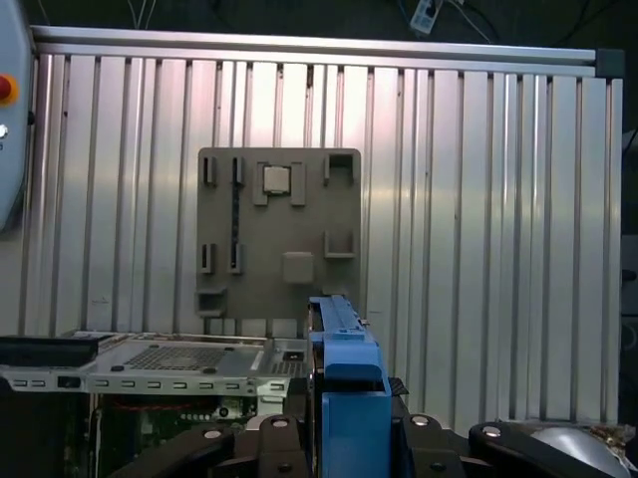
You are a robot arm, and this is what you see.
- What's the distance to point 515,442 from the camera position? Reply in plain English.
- Approximately 4.1 inches.
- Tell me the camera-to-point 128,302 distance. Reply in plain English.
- It's roughly 19.9 inches from the lens.
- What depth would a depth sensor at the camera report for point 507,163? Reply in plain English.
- Its depth is about 20.4 inches.
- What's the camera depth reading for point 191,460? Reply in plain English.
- The depth is 3.8 inches.
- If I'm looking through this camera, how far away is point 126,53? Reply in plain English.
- Looks like 20.2 inches.
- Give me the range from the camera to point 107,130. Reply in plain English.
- About 20.1 inches.
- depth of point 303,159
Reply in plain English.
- The camera is 19.9 inches from point 303,159.
